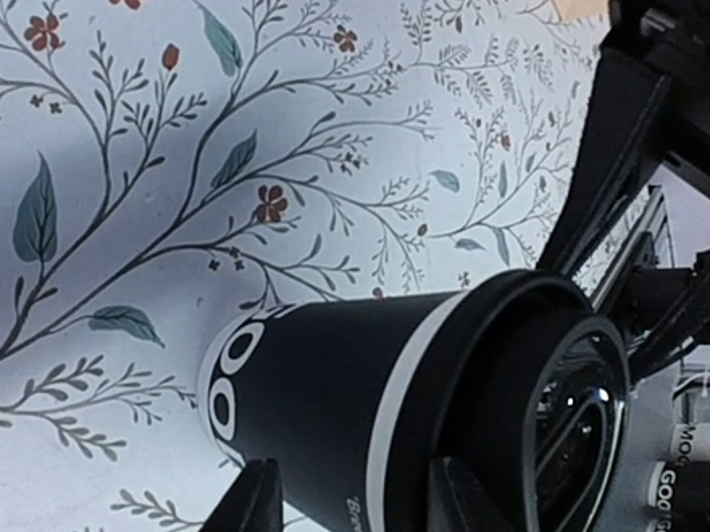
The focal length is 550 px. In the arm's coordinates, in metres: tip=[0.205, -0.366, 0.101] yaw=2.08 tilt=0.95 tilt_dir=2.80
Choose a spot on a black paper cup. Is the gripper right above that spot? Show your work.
Black paper cup: pixel (338, 389)
Going straight down, the gripper lands at: (136, 391)
Offset right in the image ≈ 0.015 m
Offset up in the image ≈ 0.013 m
Image right, in the arm's axes = (cos(yaw), sin(yaw)) = (cos(2.08), sin(2.08)) = (-0.487, 0.873)
Image up, in the arm's axes = (-sin(yaw), cos(yaw)) = (-0.873, -0.487)
Move = offset right · image right + offset up · image up = 0.015 · (-0.487, 0.873) + 0.013 · (-0.873, -0.487) = (-0.019, 0.007) m
Target = tip + move = (0.205, -0.366) + (-0.019, 0.007) = (0.186, -0.359) m
Distance to move = √((-0.019)² + 0.007²) = 0.02025 m
Lined up (within 0.02 m)? 0.02025 ≥ 0.02, so no
